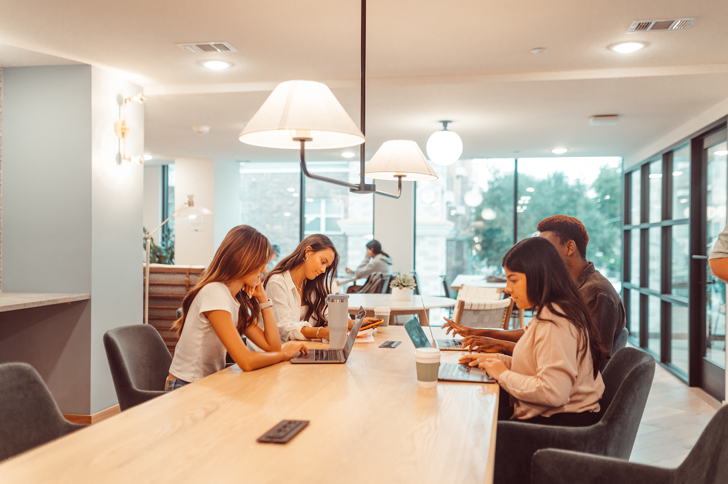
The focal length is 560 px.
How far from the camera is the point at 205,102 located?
446 centimetres

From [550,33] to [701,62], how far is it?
123 cm

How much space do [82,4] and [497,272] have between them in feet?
20.2

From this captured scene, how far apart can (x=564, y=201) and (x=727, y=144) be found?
11.1 feet

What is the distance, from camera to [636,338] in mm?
6734

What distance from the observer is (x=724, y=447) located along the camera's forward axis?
109 cm

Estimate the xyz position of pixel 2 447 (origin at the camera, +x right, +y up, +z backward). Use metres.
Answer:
(-0.95, -0.54, -1.46)

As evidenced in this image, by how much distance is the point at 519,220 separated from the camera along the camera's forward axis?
7.62 meters

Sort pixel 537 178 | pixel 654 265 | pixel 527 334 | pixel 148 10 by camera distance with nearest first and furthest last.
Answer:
1. pixel 527 334
2. pixel 148 10
3. pixel 654 265
4. pixel 537 178

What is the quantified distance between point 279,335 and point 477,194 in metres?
5.80

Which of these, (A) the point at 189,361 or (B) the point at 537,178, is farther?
(B) the point at 537,178

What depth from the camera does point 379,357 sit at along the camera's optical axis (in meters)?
2.17

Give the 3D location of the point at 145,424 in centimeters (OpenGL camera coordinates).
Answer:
(-51, -43, -131)

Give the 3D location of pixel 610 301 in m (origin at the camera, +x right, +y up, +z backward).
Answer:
(0.98, -0.24, -2.21)

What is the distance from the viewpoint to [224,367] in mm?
2195

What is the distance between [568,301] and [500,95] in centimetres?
275

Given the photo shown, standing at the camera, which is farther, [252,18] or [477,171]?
[477,171]

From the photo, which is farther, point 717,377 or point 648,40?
point 717,377

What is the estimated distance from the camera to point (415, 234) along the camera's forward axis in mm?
8086

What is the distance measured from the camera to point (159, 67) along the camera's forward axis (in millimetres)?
3746

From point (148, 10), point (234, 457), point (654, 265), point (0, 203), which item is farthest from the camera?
point (654, 265)

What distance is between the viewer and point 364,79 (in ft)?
7.07

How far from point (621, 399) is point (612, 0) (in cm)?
190
